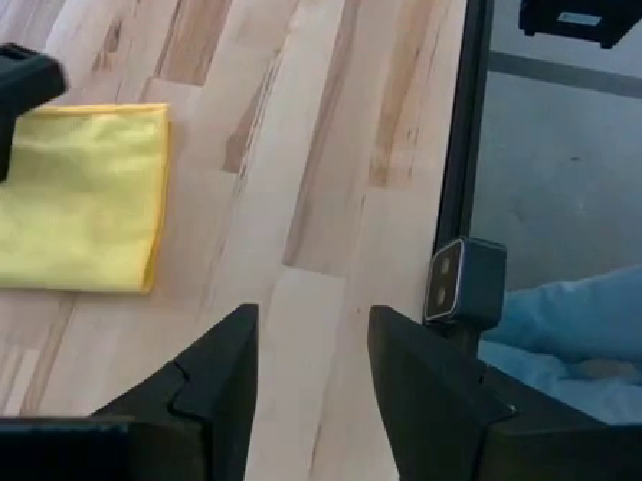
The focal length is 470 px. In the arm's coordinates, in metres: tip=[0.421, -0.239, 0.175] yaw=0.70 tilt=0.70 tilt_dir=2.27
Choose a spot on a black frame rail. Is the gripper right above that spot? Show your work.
Black frame rail: at (467, 114)
Where the gripper would land: (299, 383)
Offset right in the image ≈ 0.123 m
Offset up in the image ≈ 0.187 m
Image right, in the arm's axes = (cos(yaw), sin(yaw)) = (cos(0.70), sin(0.70)) = (0.765, 0.644)
Image up, in the arm's axes = (-sin(yaw), cos(yaw)) = (-0.644, 0.765)
Move = offset right × image right + offset up × image up = 0.123 × (0.765, 0.644) + 0.187 × (-0.644, 0.765) = (-0.026, 0.222) m
Target = tip + move = (0.421, -0.239) + (-0.026, 0.222) = (0.395, -0.017) m
Length of the move = √((-0.026)² + 0.222²) = 0.224 m
Lined up (within 0.02 m)? 0.224 ≥ 0.02, so no
